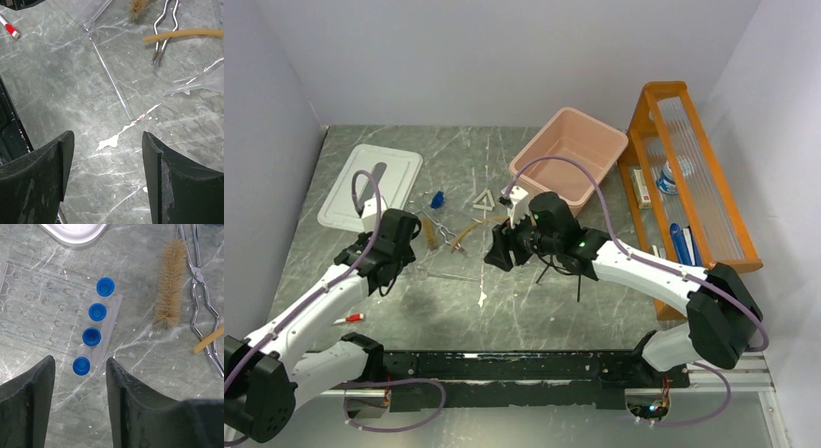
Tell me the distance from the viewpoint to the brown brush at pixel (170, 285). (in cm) Roughly 21.8 cm
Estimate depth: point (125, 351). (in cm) Roughly 23.7 cm
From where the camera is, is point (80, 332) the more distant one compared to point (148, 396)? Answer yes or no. Yes
